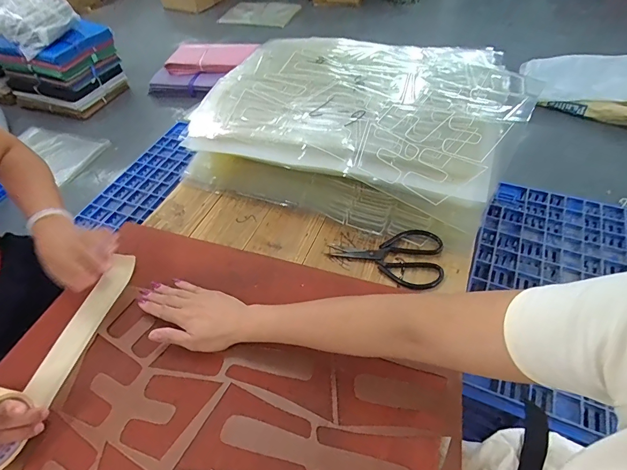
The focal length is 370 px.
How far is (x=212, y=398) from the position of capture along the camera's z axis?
1.559ft

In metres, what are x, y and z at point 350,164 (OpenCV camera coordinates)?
(0.059, -0.113, 0.589)

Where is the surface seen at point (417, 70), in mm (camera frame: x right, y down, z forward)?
(205, -323, 725)

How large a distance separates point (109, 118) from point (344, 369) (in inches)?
91.09

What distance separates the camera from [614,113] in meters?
1.72

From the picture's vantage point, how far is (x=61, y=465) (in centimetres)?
43.6

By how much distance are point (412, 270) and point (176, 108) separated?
197.6 centimetres

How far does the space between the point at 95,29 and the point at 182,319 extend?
205.8 cm

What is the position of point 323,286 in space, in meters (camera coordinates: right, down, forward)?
(0.016, 0.080, 0.576)

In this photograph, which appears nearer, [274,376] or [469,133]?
[274,376]

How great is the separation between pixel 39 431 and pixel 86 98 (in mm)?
2101

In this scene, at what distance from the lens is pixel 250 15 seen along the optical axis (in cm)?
253.0

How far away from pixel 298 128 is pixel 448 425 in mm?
508

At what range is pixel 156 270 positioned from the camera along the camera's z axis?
0.61m

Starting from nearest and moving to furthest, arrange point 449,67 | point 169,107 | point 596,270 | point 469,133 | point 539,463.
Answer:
1. point 539,463
2. point 469,133
3. point 449,67
4. point 596,270
5. point 169,107

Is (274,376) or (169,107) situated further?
(169,107)

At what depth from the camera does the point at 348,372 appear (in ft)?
1.59

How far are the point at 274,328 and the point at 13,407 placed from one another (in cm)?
30.4

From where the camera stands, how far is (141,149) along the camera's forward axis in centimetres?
225.6

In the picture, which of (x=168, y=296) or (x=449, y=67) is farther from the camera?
(x=449, y=67)

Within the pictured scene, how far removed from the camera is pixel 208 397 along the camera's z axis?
477mm

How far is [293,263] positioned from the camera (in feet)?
1.98

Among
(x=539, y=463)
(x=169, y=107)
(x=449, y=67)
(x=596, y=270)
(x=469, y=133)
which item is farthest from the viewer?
(x=169, y=107)
